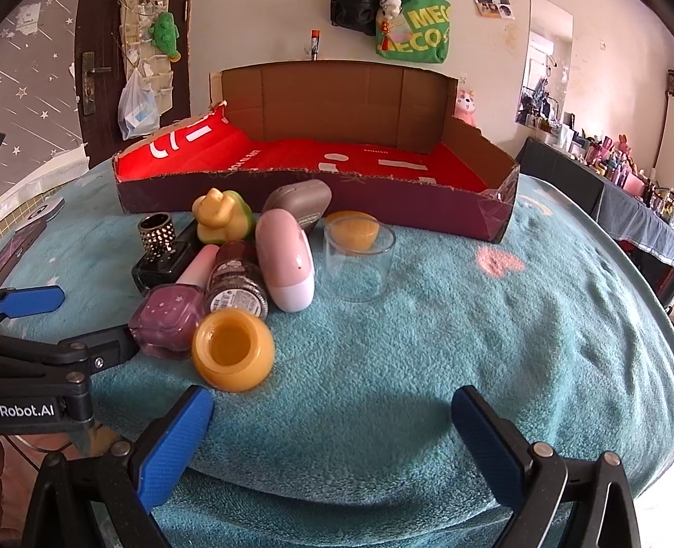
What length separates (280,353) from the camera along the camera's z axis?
0.125 metres

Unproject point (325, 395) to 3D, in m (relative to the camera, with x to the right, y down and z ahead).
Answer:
(-0.005, 0.049, 0.110)

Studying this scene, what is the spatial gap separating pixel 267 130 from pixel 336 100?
11.9 cm

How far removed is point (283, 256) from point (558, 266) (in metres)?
0.238

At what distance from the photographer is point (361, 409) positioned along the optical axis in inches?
4.16

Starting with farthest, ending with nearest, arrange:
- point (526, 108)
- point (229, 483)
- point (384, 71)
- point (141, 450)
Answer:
point (526, 108) → point (384, 71) → point (229, 483) → point (141, 450)

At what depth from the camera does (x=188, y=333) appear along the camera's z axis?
11.5 centimetres

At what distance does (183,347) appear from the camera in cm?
11.5

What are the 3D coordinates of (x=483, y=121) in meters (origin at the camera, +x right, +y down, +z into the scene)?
(0.759, -0.820, 1.224)

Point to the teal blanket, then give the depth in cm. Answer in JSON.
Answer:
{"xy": [495, 345], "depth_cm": 13.3}

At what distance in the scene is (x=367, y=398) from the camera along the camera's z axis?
11.0cm

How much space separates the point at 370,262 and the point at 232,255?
0.076 meters

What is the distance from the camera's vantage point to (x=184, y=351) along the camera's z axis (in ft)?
0.385

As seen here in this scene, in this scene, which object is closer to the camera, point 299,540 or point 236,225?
point 299,540

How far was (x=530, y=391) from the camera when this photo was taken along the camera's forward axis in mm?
109

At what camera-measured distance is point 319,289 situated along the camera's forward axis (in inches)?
6.39

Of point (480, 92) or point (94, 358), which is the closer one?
point (94, 358)

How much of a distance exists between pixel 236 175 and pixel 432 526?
0.779ft
